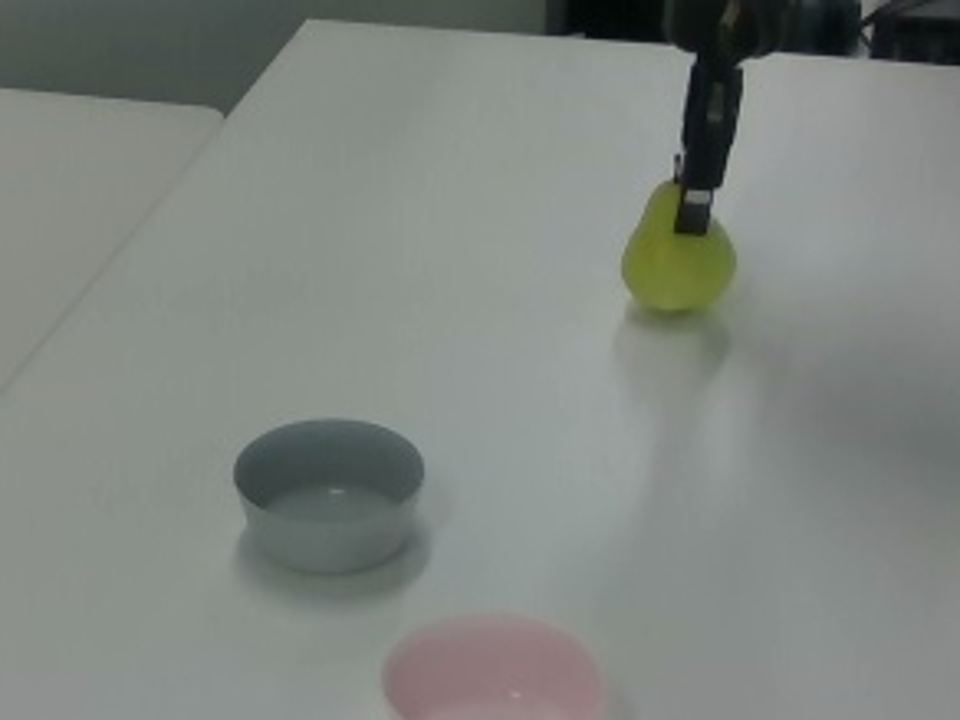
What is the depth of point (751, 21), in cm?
128.6
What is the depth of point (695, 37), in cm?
130.3
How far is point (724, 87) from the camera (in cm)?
131.2
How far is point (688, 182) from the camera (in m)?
1.336
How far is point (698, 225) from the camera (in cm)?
137.1
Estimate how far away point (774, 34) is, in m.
1.299
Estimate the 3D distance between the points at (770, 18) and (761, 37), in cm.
1.3
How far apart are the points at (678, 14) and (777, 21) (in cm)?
6.2
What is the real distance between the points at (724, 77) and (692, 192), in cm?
8.4
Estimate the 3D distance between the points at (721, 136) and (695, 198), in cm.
6.8
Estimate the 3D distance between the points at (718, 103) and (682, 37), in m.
0.050
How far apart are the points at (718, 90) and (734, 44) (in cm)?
3.2
